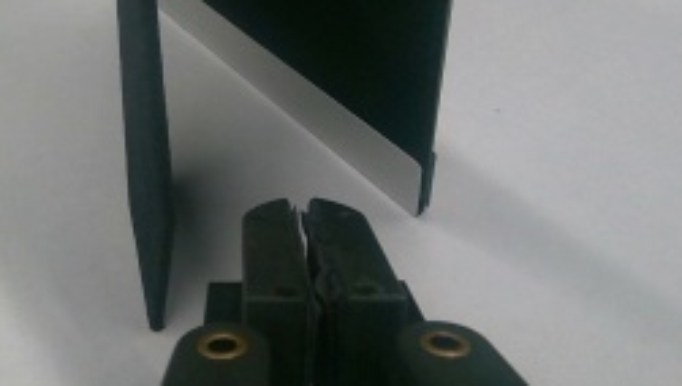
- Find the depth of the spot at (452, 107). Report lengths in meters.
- 0.225 meters
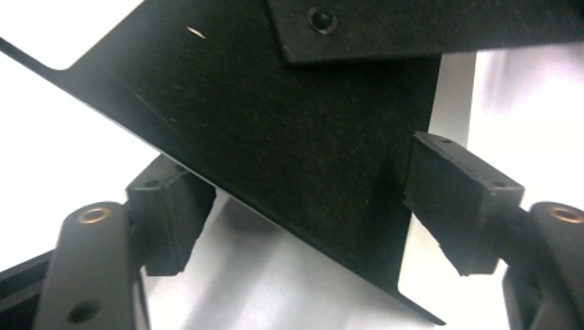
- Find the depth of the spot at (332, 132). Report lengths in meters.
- 0.094 meters
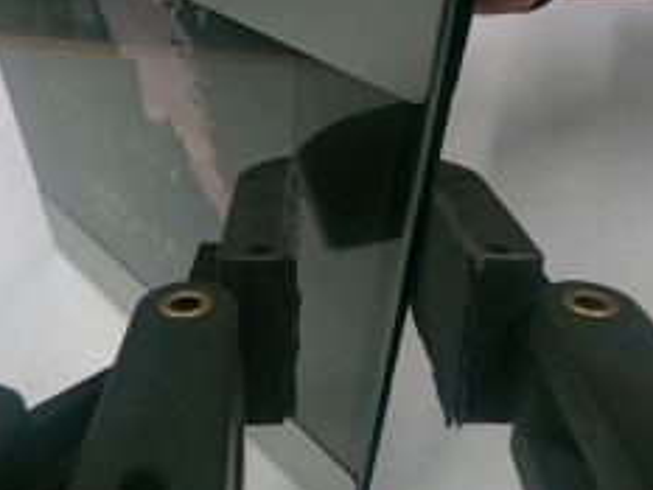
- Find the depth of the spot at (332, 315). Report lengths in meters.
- 0.115 meters
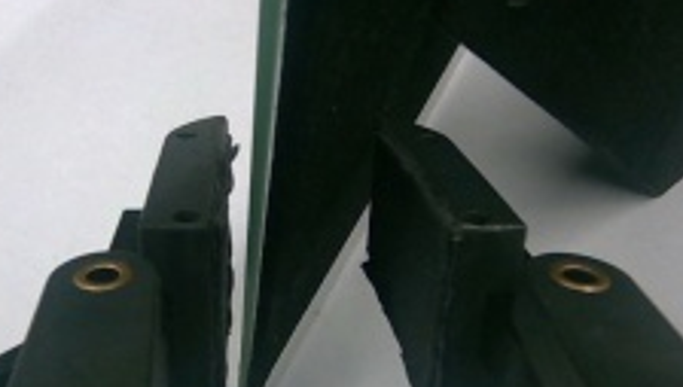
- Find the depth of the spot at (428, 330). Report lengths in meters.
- 0.090 meters
